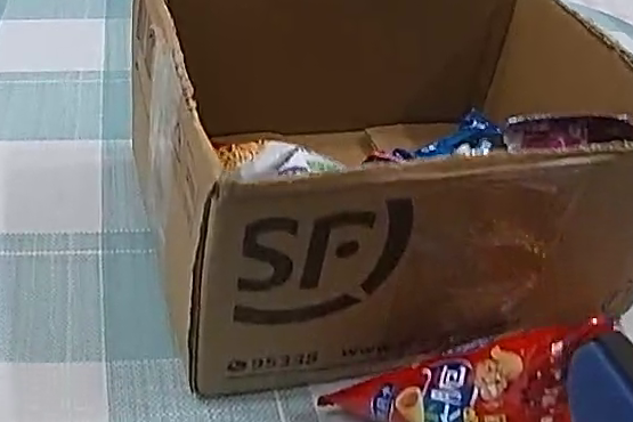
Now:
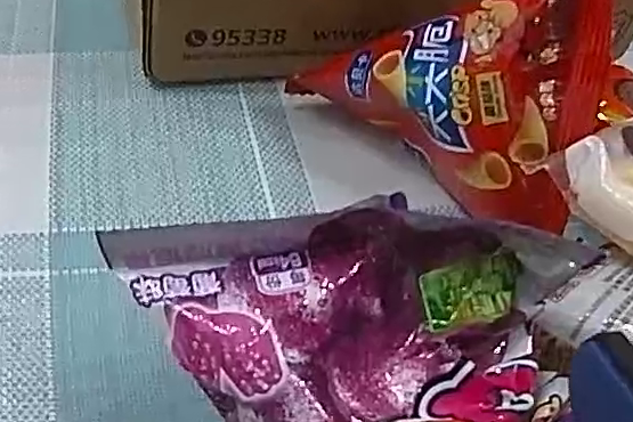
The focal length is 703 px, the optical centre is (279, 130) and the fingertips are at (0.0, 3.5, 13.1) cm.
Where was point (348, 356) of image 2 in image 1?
out of view
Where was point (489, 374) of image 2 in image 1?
out of view
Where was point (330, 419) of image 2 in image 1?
out of view
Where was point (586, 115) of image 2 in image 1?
out of view
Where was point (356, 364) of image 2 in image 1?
out of view
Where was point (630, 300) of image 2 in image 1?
out of view
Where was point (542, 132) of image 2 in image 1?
out of view
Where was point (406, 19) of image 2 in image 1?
[426, 337]
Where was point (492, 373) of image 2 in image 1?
out of view
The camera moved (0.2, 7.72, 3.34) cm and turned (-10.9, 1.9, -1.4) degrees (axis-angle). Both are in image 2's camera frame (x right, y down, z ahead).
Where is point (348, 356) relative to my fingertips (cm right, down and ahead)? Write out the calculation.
In image 1: out of view, so can't triangulate
Depth by eye ≈ 14.4 cm
Right of the camera ≈ 1.5 cm
Down from the camera ≈ 4.8 cm
From the fingertips = (right, down, depth) - fingertips = (1.5, 4.8, 14.4) - (0.0, 3.5, 13.1) = (1.5, 1.3, 1.3) cm
If I closed now, would that point be between the fingertips? maybe
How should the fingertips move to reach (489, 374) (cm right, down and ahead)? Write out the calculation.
In image 1: out of view, so can't triangulate
Depth by eye ≈ 14.8 cm
Right of the camera ≈ 4.8 cm
Down from the camera ≈ 5.6 cm
From the fingertips = (right, down, depth) - fingertips = (4.8, 5.6, 14.8) - (0.0, 3.5, 13.1) = (4.8, 2.1, 1.7) cm
If I closed now, would that point be between the fingertips? no
